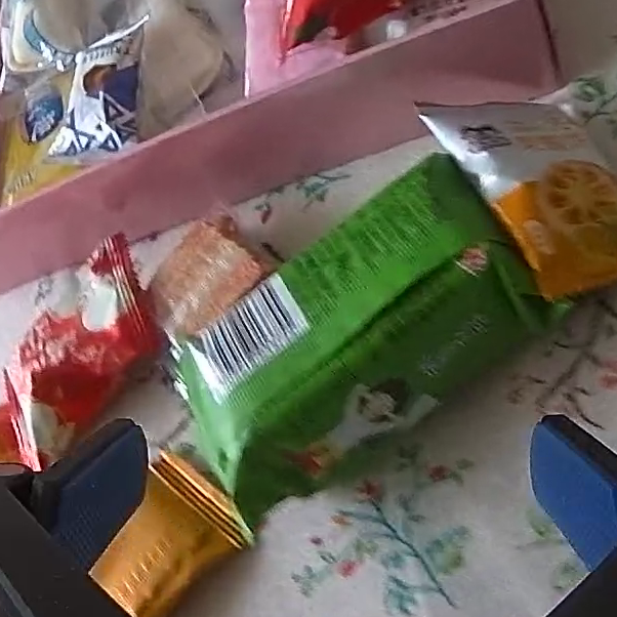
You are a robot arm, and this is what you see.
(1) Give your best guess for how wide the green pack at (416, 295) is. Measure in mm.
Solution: around 53mm
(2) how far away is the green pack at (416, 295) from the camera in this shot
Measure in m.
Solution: around 0.176m
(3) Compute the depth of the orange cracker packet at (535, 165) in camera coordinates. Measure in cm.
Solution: around 19.1cm
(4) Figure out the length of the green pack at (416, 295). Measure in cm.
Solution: around 9.4cm
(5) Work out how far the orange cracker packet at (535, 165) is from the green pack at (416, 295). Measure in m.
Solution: around 0.048m
